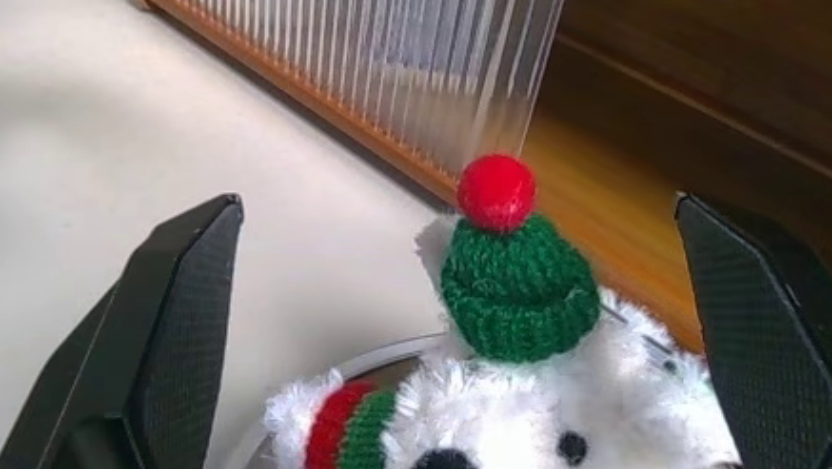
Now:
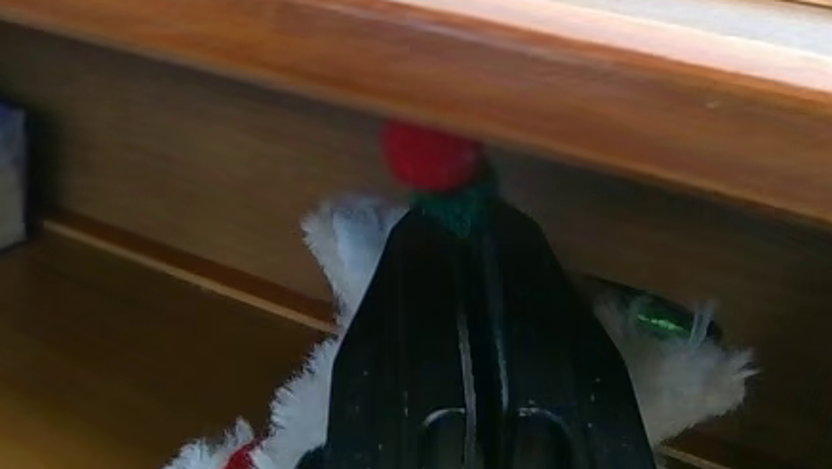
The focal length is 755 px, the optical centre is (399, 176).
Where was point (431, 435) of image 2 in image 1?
on the gripper
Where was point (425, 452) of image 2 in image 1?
on the gripper
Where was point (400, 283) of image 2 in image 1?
on the gripper
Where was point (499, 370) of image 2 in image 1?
on the gripper
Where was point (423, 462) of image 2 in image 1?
on the gripper
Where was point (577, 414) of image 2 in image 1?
on the gripper
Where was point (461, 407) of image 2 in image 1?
on the gripper
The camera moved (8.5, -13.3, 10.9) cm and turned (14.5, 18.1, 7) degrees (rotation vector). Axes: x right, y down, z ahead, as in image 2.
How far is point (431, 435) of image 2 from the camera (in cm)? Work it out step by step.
In image 1: it moves with the camera, so can't triangulate
Depth by eye: about 6.6 cm
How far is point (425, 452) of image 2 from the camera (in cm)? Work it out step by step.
In image 1: it moves with the camera, so can't triangulate
Depth by eye: about 6.5 cm
